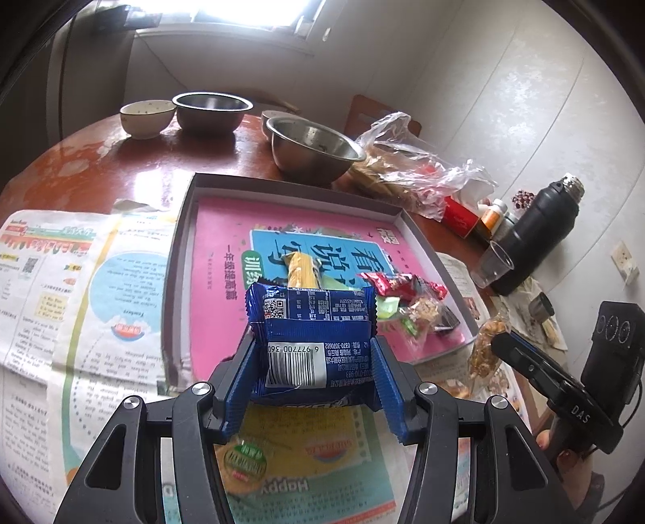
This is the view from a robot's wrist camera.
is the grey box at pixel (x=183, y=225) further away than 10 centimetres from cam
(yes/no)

yes

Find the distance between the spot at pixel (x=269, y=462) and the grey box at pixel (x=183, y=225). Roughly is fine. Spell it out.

twenty-one centimetres

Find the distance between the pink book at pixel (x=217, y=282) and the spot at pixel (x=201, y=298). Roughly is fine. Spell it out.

two centimetres

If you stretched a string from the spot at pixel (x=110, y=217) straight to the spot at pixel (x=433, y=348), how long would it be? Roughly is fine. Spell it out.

thirty-eight centimetres

